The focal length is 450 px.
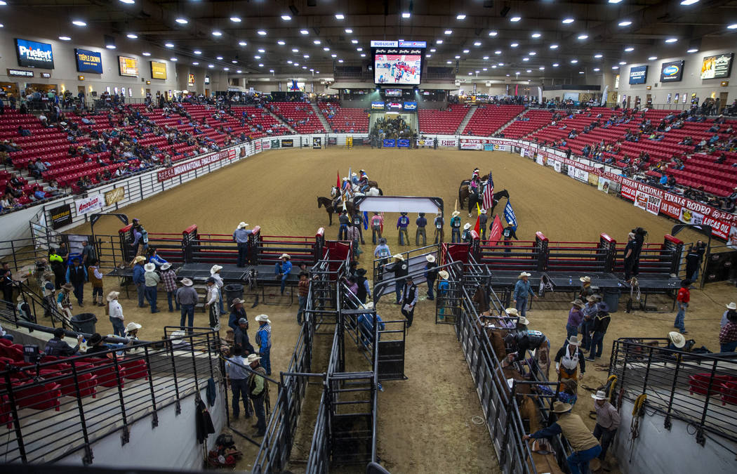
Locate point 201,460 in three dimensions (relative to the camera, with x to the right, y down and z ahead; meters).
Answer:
(-2.73, 3.66, 7.40)

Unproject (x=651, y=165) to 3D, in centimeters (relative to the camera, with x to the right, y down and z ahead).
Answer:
(1813, -459, 2895)

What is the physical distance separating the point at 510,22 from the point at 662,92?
19069 mm

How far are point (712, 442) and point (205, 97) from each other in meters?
56.2

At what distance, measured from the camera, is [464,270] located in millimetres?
13797

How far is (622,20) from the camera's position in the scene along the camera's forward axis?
89.2ft

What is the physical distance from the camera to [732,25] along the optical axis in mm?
28078

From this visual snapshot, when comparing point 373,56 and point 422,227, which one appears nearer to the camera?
point 422,227

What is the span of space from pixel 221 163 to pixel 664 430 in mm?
35276

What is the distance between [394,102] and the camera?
62281 mm

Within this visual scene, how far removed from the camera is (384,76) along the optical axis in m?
46.1

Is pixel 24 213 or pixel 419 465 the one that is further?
pixel 24 213

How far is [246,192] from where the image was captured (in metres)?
26.5

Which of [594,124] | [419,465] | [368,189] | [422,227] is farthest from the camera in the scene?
[594,124]

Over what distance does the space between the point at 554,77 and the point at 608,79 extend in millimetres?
23743

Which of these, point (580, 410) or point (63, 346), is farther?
point (580, 410)

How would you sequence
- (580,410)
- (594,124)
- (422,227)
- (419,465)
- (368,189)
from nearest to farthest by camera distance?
(419,465) → (580,410) → (422,227) → (368,189) → (594,124)

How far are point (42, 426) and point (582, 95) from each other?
2834 inches

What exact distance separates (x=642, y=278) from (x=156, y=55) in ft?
155

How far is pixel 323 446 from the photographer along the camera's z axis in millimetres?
6336

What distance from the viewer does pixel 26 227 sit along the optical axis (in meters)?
17.9

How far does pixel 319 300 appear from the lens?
40.3 feet

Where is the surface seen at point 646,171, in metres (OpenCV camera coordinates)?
(17.42, -4.10, 28.31)
